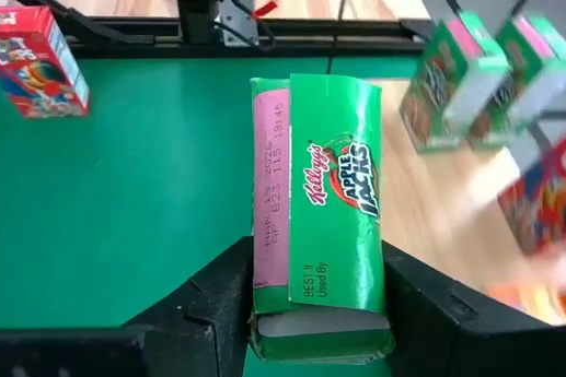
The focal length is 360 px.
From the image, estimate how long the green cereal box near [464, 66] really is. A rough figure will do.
13 centimetres
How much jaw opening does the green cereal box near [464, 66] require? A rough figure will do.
8 centimetres
